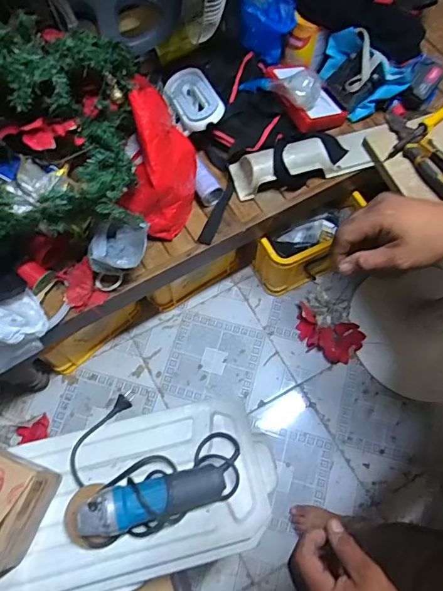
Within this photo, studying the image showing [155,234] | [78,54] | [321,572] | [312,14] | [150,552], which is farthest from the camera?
[312,14]

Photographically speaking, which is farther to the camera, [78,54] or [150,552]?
[78,54]

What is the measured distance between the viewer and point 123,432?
0.867 m

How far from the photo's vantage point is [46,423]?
1377 mm

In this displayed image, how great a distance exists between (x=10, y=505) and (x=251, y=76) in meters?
1.234

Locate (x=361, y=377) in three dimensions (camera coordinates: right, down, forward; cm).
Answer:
(44.4, 26.0, 143.9)

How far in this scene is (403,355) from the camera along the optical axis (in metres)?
1.436

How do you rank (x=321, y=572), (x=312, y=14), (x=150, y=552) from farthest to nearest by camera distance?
(x=312, y=14)
(x=150, y=552)
(x=321, y=572)

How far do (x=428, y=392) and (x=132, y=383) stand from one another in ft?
3.125

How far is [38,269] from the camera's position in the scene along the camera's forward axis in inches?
42.32

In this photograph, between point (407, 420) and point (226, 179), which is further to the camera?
point (407, 420)

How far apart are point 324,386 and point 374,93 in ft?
2.917

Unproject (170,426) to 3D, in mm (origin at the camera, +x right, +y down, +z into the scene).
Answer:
(-97, 253, 873)

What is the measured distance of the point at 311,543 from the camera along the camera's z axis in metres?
0.454

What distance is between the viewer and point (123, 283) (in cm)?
114.9

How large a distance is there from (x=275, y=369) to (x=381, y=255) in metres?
1.038

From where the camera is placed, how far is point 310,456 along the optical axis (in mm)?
1356

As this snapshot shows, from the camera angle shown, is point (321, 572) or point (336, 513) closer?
point (321, 572)

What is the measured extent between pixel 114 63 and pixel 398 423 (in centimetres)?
123.9

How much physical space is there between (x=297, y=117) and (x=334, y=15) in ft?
1.159

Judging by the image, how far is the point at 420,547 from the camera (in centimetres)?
68.6

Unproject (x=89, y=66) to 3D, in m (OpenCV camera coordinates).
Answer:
(-0.274, -0.475, 0.938)

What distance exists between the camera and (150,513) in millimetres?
759
